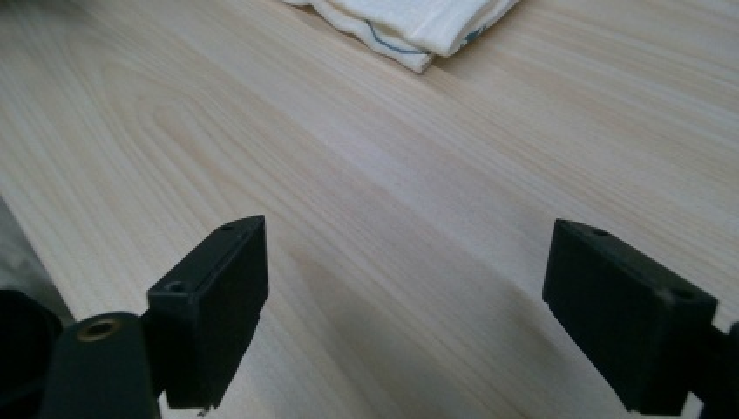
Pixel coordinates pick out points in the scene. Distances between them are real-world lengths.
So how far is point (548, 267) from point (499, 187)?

roughly 4.4 centimetres

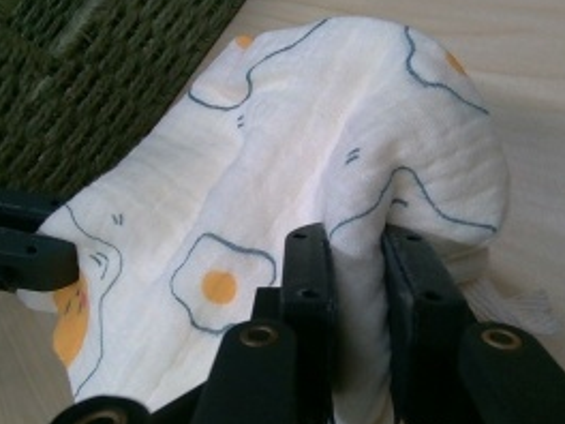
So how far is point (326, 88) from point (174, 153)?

roughly 6.3 centimetres

